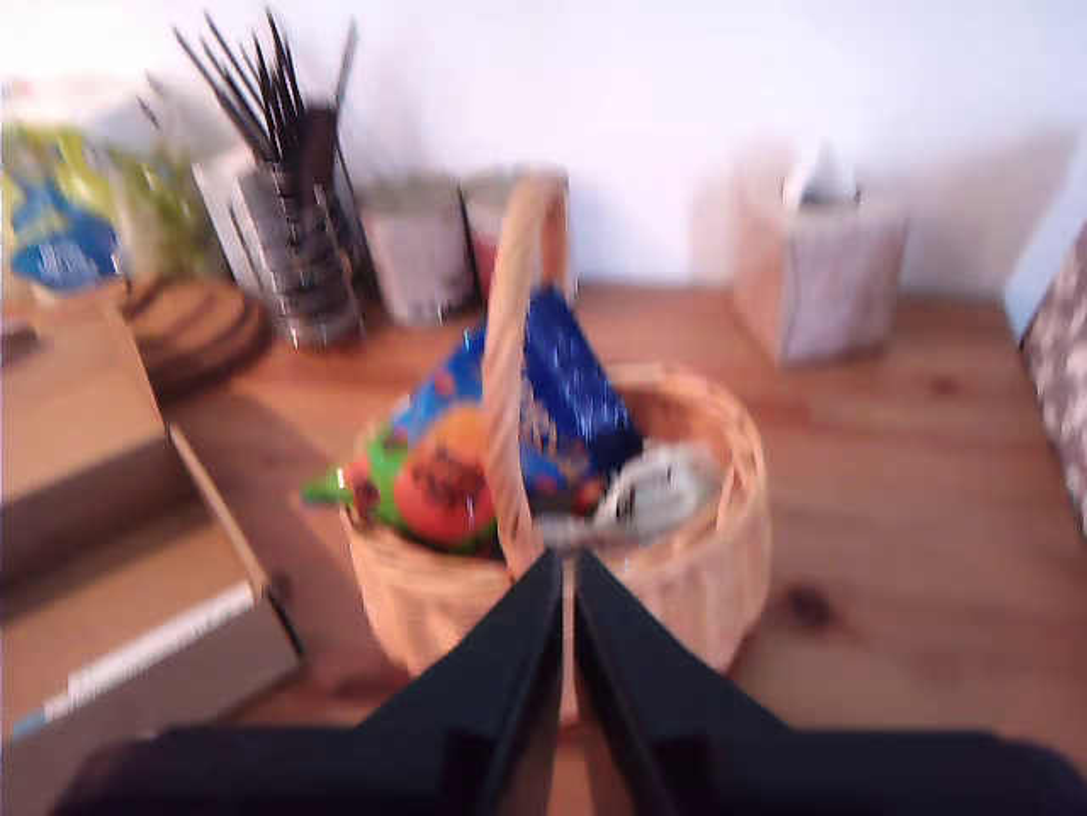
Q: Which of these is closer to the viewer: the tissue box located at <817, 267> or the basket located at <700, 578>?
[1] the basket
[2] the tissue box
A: 1
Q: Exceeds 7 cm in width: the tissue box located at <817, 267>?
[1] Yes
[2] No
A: 1
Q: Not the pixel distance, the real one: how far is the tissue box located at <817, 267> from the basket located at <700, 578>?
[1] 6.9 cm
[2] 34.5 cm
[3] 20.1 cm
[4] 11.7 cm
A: 2
